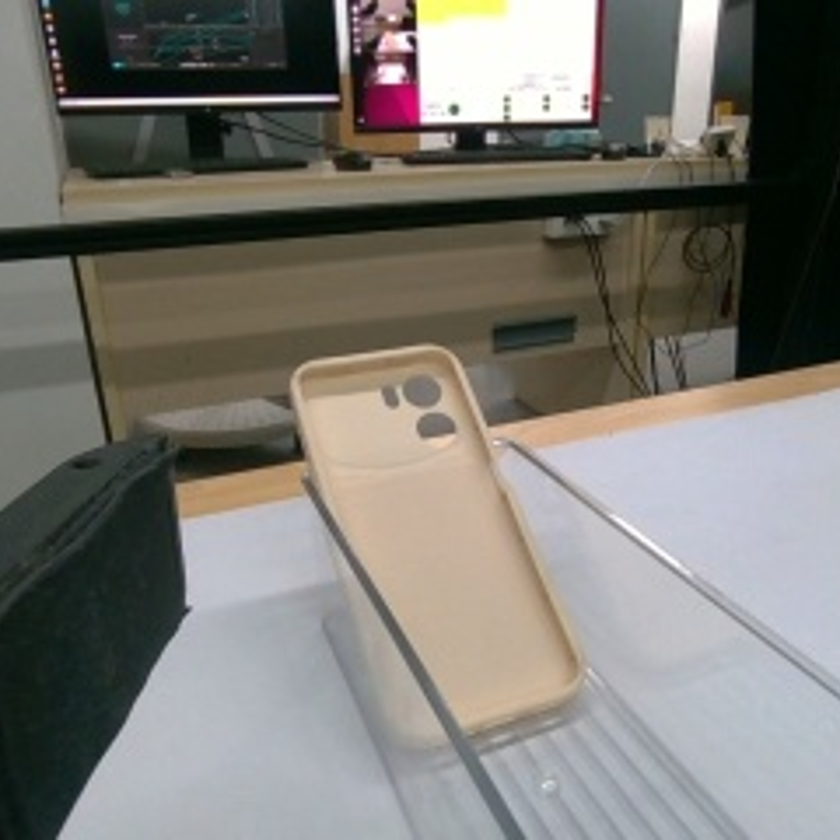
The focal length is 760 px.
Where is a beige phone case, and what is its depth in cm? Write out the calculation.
Position in the image: (404, 470)
Edge pixels: (358, 354), (510, 719)
Apparent span = sqrt((510 - 358)^2 + (719 - 354)^2) = 395 px
Real span ≈ 16.9 cm
Depth = focal length * real span / apparent span = 760 * 16.9 / 395 = 32.5 cm
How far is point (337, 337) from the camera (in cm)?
155.7
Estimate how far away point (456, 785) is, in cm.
25.7
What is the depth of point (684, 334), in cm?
190.1
